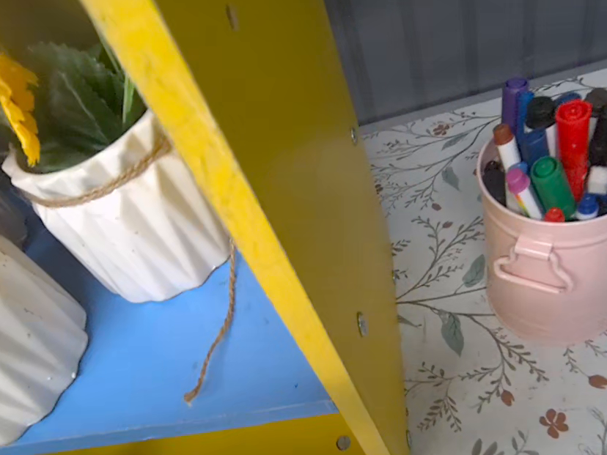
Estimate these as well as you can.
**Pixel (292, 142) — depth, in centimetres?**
16.9 centimetres.

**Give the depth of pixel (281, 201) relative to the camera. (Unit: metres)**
0.143 metres.

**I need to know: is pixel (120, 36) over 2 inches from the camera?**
Yep.

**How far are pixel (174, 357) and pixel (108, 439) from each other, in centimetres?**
4.6 centimetres.

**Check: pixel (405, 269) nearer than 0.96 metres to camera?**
Yep.

